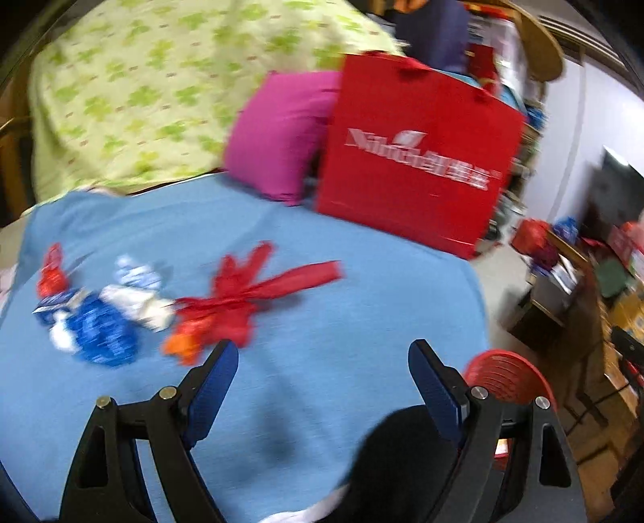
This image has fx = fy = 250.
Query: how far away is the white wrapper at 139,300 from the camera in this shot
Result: Depth: 235 millimeters.
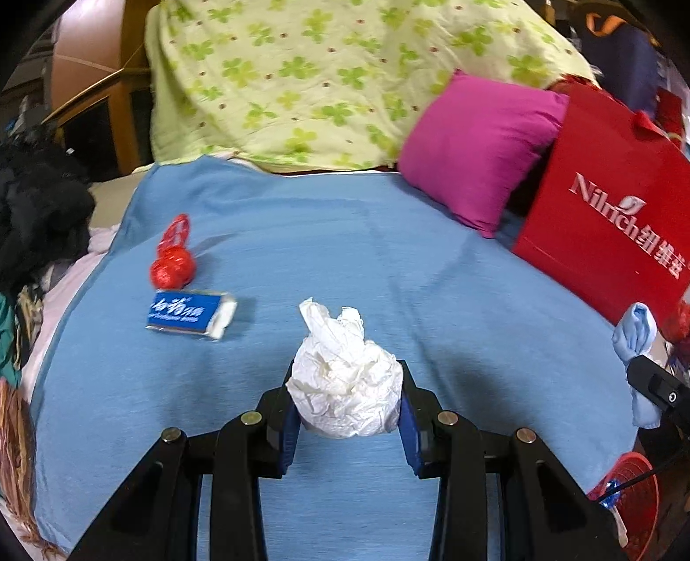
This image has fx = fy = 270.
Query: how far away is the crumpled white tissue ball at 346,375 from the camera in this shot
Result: Depth: 91 millimeters.
